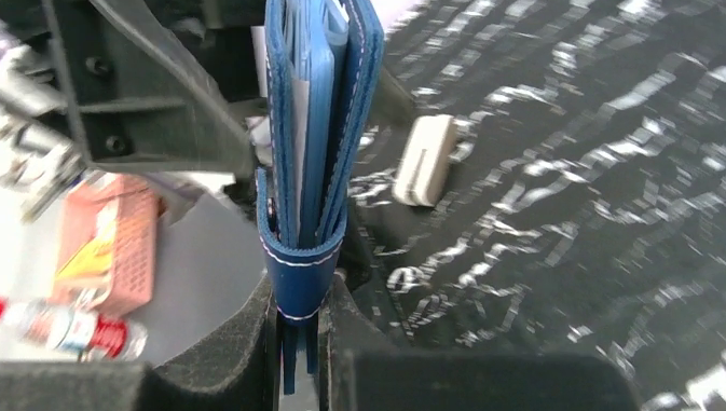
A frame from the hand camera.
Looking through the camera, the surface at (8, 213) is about 1467 mm away.
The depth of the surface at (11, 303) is 594 mm.
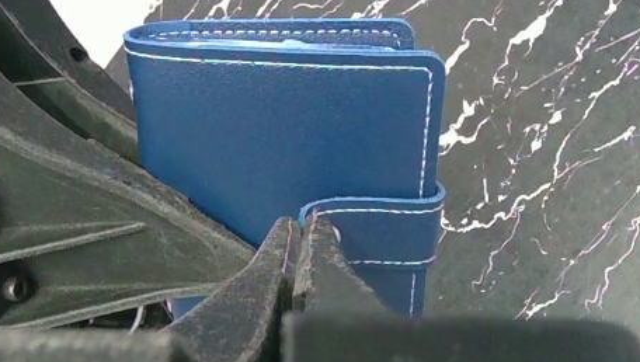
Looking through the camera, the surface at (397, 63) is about 138 mm away.
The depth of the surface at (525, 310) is 381 mm.
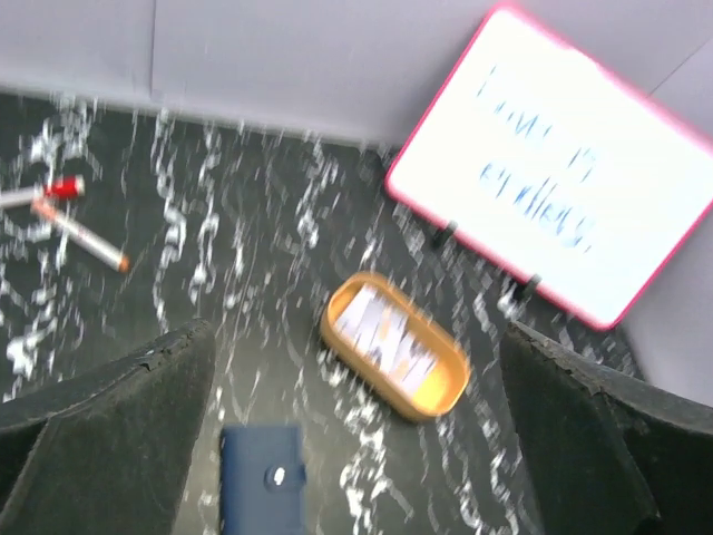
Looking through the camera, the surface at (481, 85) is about 681 mm away.
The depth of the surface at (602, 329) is 775 mm.
